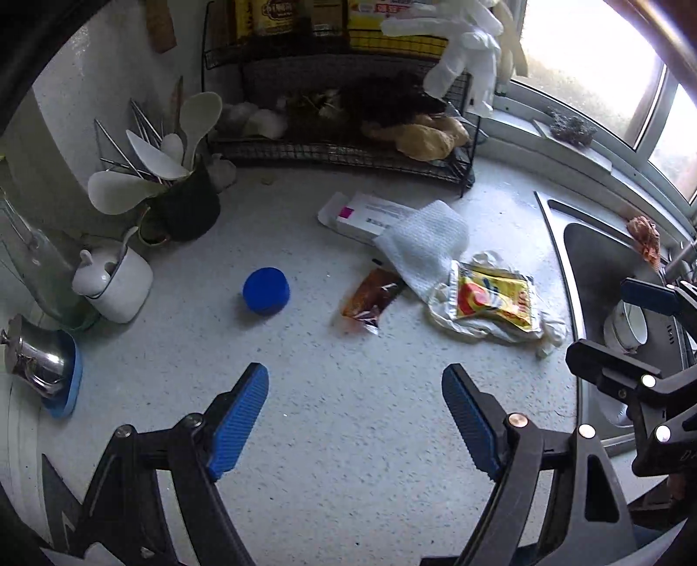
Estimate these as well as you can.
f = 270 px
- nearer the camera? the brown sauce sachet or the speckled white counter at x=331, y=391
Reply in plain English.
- Checking the brown sauce sachet against the speckled white counter, the one with less depth is the speckled white counter.
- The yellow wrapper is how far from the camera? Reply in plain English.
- Measured from the camera, the yellow wrapper is 23.0 cm away.
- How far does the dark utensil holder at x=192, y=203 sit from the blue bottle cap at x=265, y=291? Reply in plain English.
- The straight-line distance between the blue bottle cap and the dark utensil holder is 15.1 cm.
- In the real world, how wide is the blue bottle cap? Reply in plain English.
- Side to side, the width of the blue bottle cap is about 4.6 cm.
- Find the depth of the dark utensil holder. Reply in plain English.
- The dark utensil holder has a depth from the camera of 25.9 cm.
